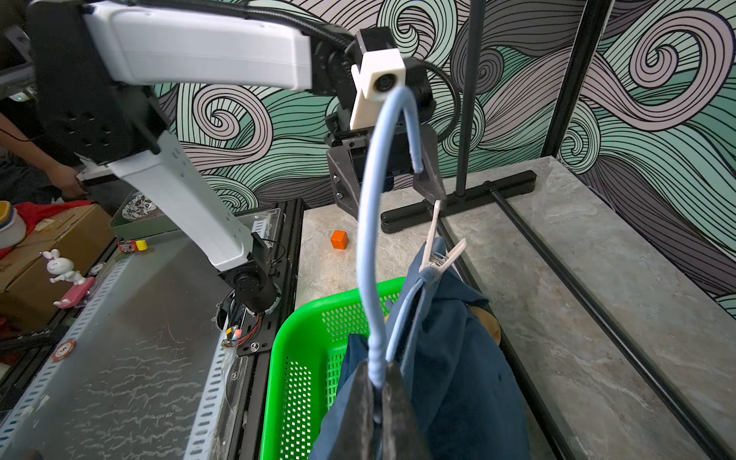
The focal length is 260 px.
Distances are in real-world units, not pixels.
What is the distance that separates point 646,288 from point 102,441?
0.944m

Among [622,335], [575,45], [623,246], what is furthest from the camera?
[575,45]

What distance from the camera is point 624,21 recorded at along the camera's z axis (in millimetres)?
500

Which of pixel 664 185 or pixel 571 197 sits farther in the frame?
pixel 571 197

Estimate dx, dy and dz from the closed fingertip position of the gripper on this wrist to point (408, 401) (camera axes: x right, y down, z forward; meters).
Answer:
(0.009, -0.004, -0.020)

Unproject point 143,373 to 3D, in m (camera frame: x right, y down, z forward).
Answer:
(-0.436, 0.255, 0.484)

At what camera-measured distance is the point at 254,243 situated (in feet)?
1.510

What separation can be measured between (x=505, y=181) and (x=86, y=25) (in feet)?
2.281

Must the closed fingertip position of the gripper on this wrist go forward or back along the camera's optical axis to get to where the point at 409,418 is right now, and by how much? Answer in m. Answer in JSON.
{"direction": "back", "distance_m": 0.027}

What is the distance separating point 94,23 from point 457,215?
0.616 meters

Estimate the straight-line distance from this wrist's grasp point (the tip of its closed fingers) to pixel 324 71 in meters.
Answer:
0.284

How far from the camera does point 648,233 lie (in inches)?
20.49

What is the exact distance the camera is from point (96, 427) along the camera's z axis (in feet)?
1.424

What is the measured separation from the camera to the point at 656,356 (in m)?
0.381

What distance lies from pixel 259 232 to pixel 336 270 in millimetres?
268

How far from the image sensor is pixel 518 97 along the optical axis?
2.126 ft

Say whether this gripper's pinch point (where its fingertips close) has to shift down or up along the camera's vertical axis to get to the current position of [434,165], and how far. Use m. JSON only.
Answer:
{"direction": "up", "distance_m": 0.108}

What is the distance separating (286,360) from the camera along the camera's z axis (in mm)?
377

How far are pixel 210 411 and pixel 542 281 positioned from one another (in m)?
0.618

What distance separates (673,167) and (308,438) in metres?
0.743

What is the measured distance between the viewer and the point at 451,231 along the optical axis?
601 mm

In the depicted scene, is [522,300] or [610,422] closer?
[610,422]

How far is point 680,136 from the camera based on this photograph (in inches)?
17.66

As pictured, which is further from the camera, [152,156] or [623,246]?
[623,246]

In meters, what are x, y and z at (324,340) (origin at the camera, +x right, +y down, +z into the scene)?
(-0.086, 0.183, 0.446)

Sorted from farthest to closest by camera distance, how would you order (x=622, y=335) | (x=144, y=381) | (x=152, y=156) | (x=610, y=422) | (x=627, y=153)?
(x=627, y=153), (x=144, y=381), (x=622, y=335), (x=610, y=422), (x=152, y=156)

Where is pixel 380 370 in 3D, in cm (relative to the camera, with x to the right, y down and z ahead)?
(0.2, 4.2, 8.0)
